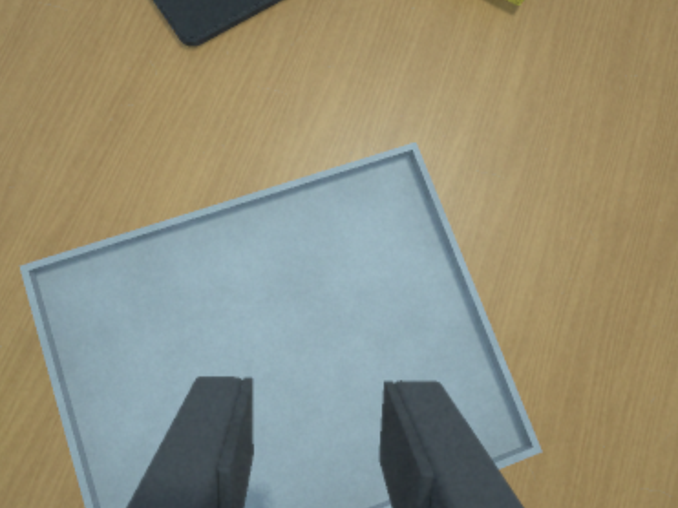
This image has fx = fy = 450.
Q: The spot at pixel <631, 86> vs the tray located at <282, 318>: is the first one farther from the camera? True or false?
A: True.
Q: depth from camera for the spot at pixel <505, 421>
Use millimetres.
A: Approx. 296 millimetres.
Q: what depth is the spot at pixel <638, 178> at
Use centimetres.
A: Approx. 35.4 centimetres.
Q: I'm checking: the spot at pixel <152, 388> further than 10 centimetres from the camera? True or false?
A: True.
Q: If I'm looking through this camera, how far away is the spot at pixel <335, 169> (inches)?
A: Approx. 12.1 inches.
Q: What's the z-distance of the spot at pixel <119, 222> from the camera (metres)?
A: Approx. 0.290 metres.
